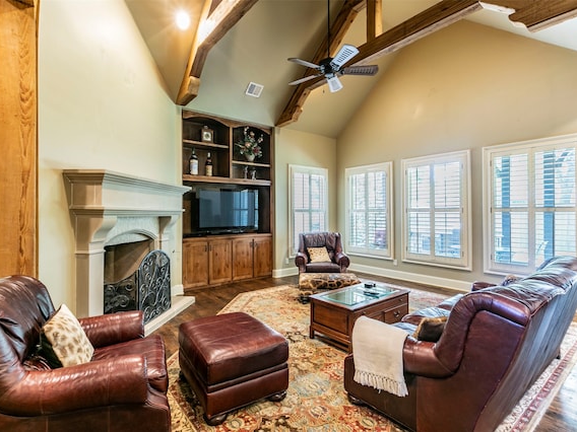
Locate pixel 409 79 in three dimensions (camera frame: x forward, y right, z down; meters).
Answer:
(5.75, 2.29, -2.59)

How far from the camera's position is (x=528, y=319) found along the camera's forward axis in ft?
4.32

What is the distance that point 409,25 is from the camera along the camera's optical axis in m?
3.85

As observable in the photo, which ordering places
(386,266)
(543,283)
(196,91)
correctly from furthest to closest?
(386,266), (196,91), (543,283)

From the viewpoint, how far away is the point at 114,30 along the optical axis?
123 inches

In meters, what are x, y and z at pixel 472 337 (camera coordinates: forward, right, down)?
(1.45, 0.87, 0.57)

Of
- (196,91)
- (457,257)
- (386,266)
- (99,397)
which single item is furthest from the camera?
(386,266)

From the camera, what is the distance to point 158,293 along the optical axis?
3.69 metres

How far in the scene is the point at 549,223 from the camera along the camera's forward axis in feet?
14.0

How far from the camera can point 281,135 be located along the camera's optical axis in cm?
631

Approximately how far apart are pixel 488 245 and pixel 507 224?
1.39ft

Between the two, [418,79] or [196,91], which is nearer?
[196,91]

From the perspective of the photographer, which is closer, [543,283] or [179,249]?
[543,283]

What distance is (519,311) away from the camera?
133 cm

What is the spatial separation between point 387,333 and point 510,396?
70cm

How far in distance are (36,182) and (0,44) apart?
99cm

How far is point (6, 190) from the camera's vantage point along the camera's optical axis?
2.05 meters

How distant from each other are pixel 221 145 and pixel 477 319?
5.03 metres

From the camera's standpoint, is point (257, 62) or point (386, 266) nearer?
point (257, 62)

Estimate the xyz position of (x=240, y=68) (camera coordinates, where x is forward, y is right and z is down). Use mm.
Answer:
(4893, -798, -2426)

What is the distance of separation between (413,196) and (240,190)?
3.38m

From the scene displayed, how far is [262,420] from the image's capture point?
6.21 feet

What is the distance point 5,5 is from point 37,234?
5.40 ft
